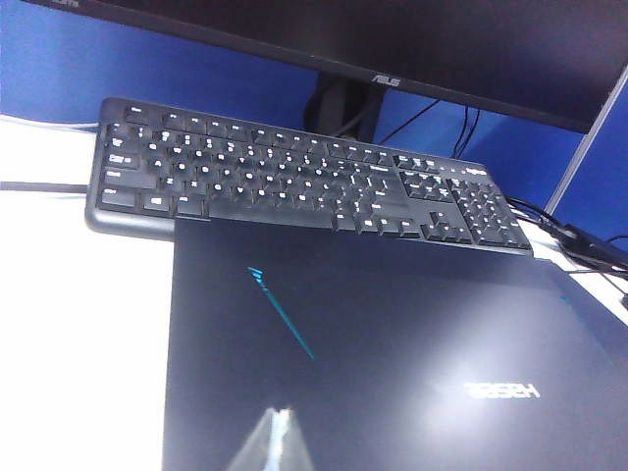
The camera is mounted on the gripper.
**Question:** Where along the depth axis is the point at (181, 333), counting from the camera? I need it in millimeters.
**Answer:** Roughly 227 millimeters.

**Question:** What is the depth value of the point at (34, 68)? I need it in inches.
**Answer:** Roughly 17.7 inches.

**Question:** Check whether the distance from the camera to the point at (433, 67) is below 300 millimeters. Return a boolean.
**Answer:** False

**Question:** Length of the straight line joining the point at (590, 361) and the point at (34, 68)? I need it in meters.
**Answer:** Roughly 0.556 meters.

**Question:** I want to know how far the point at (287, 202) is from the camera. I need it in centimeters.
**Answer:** Roughly 39.1 centimeters.

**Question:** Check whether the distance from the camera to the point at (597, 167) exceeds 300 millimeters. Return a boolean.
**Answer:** True

